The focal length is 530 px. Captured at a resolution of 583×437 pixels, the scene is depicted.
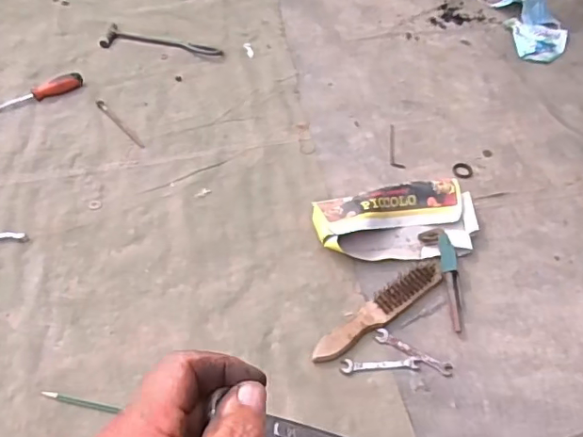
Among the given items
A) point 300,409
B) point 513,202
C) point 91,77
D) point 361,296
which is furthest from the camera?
point 91,77

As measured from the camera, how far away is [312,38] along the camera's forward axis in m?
1.265

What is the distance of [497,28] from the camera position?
1.287m

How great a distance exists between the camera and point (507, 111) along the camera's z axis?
1152 mm

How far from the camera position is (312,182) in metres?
1.013

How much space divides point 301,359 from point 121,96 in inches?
26.55

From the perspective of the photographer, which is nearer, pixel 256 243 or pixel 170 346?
pixel 170 346

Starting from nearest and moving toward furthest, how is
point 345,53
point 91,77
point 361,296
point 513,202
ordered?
point 361,296
point 513,202
point 91,77
point 345,53

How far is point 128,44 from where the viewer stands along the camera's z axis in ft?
3.931

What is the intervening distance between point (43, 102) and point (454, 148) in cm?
85.1

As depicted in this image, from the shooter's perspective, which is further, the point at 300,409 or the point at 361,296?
the point at 361,296

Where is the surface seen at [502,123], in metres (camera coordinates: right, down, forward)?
(0.439, -0.197, 1.132)

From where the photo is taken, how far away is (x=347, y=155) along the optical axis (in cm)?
104.6

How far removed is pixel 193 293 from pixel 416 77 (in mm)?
702

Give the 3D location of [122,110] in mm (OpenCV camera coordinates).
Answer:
(-352, -225, 1086)

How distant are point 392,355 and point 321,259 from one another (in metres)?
0.197

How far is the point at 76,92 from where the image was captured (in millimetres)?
1098

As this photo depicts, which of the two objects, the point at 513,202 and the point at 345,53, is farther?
the point at 345,53

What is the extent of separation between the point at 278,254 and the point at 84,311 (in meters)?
0.332

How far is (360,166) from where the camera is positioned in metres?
1.024

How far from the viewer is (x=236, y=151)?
1033mm

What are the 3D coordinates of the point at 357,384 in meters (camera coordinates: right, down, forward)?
(0.096, 0.244, 0.783)

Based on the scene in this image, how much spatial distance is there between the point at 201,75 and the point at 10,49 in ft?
1.481
